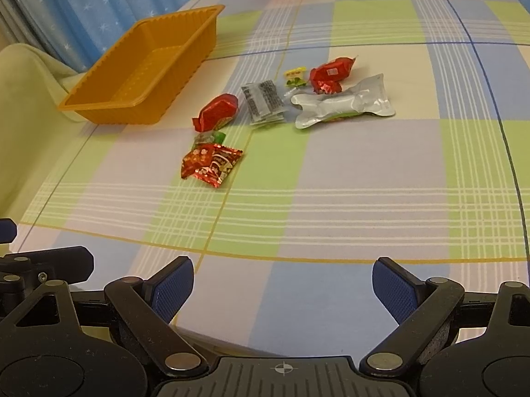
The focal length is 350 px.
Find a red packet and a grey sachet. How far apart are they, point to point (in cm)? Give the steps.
Red packet: at (217, 111), depth ≈ 41.2 cm
Grey sachet: at (263, 100), depth ≈ 41.1 cm
Offset across the image ≈ 5.7 cm
Depth offset = 41.2 - 41.1 = 0.1 cm
Distance = √(offset across the image² + depth offset²) = √(5.7² + 0.1²) = 5.7 cm
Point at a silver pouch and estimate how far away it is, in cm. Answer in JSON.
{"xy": [341, 102], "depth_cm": 37.5}
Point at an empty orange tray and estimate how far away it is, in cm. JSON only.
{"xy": [100, 77], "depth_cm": 53.9}
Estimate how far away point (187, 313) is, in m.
0.279
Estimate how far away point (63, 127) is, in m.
1.232
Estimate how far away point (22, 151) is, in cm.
106.8
